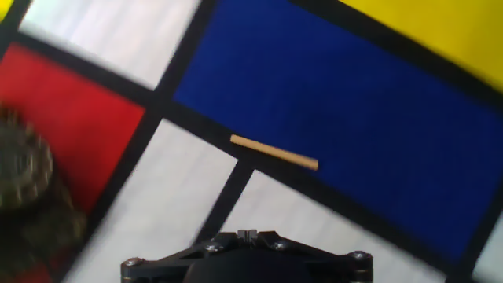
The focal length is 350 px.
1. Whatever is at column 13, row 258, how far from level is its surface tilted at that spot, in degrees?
49
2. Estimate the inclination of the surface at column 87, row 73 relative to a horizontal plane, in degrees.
0
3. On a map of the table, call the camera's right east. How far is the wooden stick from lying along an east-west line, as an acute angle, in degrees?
19
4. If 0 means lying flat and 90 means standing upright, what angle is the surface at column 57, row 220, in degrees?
45
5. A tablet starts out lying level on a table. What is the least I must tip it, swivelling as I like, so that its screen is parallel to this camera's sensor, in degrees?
1
